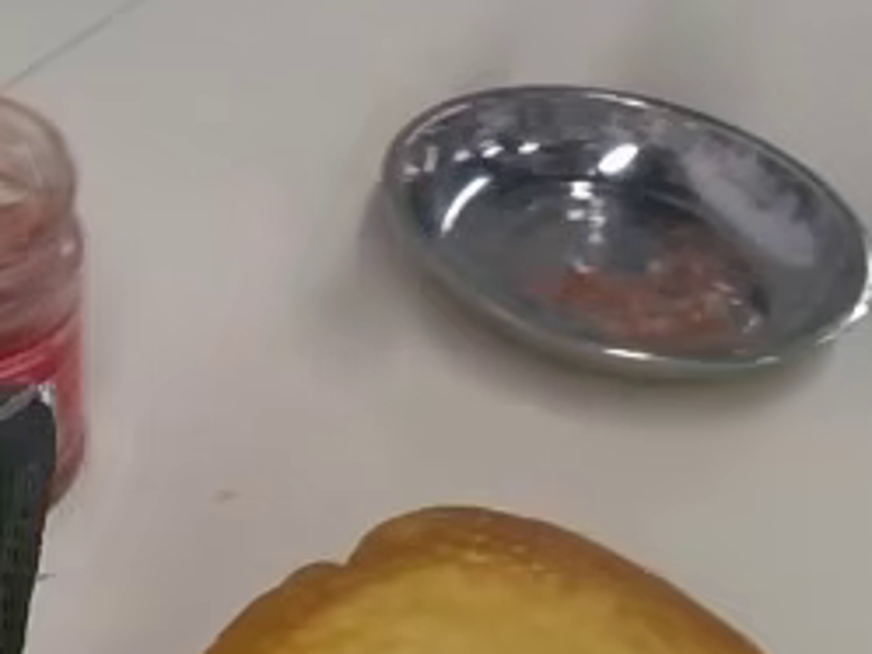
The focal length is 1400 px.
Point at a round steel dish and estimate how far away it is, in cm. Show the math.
Position in the image: (625, 232)
Edges: (382, 174), (871, 296)
Size in pixels = sqrt((871 - 382)^2 + (296 - 174)^2) = 504 px
True size: about 13.5 cm
Distance = focal length * true size / size in pixels = 1400 * 13.5 / 504 = 37.5 cm
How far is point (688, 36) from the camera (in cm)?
53.9
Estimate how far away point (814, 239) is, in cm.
39.0
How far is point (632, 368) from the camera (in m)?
0.35
